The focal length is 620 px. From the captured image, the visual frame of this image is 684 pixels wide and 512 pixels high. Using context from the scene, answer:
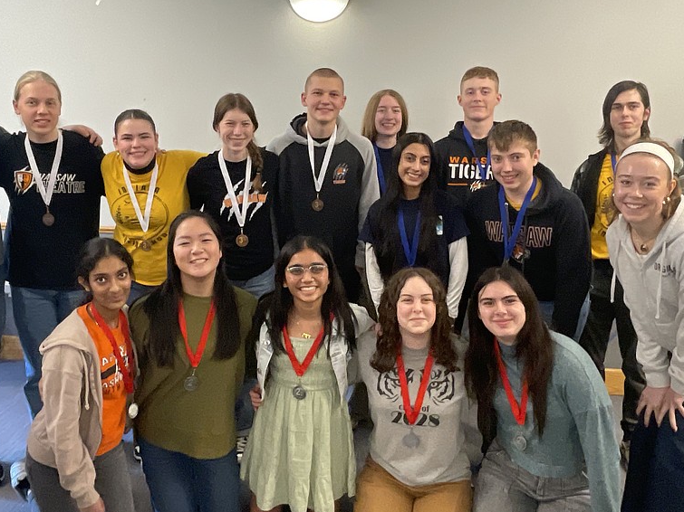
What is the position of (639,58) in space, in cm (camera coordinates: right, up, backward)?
(167, 112, -351)

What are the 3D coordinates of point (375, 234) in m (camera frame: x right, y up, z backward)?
(0.14, 0.09, -2.65)

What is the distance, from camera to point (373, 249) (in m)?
2.66

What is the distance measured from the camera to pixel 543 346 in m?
1.97

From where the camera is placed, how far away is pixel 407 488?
2.16m

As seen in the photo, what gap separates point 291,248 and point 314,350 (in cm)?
37

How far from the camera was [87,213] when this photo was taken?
8.73 feet

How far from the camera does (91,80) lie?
3.69m

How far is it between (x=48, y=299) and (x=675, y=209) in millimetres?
2469

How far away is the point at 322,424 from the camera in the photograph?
216cm

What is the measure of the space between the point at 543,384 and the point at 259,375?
96 cm

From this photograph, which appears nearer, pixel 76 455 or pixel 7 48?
pixel 76 455

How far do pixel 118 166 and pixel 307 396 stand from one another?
129 centimetres

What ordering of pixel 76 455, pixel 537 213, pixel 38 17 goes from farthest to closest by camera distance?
pixel 38 17
pixel 537 213
pixel 76 455

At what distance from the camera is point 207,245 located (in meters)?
2.14

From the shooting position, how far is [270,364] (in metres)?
2.21

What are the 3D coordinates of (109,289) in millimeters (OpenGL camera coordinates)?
(-784, -111, -2041)

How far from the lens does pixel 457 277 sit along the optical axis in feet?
8.59

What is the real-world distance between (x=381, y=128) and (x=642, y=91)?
123cm

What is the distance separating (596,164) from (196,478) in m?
2.30

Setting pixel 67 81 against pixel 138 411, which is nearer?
pixel 138 411

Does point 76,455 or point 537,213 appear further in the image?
point 537,213

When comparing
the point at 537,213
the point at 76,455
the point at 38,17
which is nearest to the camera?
the point at 76,455
